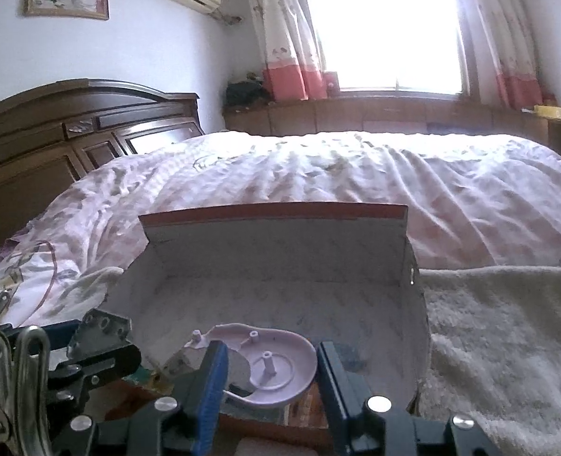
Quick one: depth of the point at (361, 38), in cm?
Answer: about 228.4 cm
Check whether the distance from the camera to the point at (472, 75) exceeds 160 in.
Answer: no
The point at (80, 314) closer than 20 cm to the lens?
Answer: no
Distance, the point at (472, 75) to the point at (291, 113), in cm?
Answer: about 180.2 cm
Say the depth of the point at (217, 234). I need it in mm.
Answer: about 282 mm
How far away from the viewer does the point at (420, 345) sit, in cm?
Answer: about 16.1 cm
